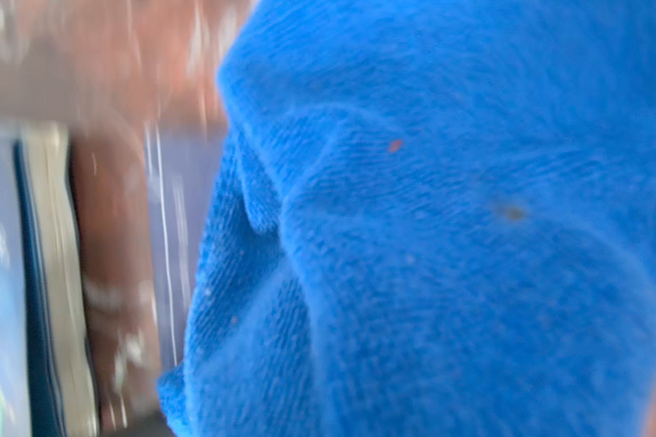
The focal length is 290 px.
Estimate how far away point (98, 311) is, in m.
0.15
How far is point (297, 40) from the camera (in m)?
0.08
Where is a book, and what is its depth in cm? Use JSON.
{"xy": [182, 158], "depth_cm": 11.6}
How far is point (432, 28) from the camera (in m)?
0.07
